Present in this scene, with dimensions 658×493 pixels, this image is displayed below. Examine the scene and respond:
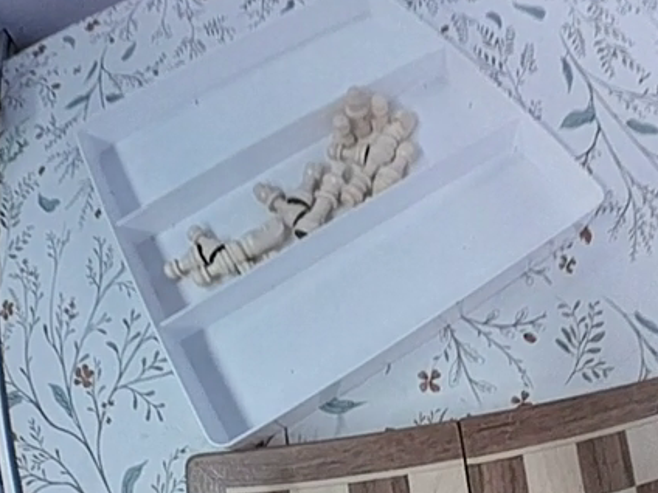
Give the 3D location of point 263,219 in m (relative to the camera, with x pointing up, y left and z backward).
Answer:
(0.018, 0.043, -0.341)

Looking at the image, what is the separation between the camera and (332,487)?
0.241 meters

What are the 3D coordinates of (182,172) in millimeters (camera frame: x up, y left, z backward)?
(54, 105, -369)

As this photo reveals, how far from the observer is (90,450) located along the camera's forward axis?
11.23 inches

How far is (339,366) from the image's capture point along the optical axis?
0.963ft

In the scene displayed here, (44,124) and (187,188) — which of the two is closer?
(187,188)

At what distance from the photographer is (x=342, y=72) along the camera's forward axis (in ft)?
1.300

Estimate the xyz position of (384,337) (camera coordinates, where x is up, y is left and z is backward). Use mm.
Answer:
(-52, -32, -299)

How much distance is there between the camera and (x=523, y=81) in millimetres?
380

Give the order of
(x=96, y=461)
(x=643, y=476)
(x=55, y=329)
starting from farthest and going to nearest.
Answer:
(x=55, y=329)
(x=96, y=461)
(x=643, y=476)

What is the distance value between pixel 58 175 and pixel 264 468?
290 millimetres

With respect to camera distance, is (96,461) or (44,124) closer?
(96,461)

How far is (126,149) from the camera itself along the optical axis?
0.389 meters

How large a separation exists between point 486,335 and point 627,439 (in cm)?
10.1

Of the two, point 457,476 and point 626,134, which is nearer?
point 457,476

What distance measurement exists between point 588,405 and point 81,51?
0.518 metres

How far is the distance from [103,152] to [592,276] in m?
0.365

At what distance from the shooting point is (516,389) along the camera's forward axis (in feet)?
0.908

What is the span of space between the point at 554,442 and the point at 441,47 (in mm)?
275

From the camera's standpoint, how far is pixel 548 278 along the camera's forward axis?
0.305 m

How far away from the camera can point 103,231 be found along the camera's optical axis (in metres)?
0.358

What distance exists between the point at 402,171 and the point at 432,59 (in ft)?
0.301

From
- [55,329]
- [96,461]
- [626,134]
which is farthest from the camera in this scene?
[626,134]
